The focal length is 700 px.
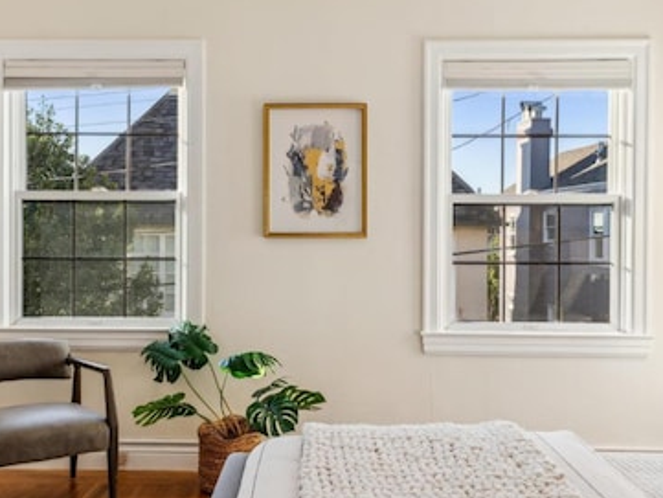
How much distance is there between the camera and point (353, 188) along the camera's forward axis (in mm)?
3668

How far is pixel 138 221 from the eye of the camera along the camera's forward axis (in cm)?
379

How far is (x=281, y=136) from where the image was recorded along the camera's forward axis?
3647 millimetres

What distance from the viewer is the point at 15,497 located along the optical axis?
334cm

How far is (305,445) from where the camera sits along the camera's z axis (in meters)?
1.89

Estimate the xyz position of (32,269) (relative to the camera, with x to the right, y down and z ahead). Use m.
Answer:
(-1.62, 0.11, 3.79)

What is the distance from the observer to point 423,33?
365cm

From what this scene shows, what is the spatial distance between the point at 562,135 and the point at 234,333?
6.66 ft

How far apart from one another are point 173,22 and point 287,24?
595mm

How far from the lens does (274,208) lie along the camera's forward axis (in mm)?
3659

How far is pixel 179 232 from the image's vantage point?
12.4 ft

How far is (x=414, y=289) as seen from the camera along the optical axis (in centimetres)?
368

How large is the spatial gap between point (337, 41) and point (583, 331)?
78.4 inches

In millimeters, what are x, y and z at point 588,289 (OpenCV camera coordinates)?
(1368, 216, 3786)

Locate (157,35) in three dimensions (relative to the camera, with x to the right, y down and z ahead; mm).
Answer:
(-912, -1111, 3660)

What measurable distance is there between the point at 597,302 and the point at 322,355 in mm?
1495

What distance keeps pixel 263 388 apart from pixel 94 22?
6.86 feet

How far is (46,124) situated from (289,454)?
265cm
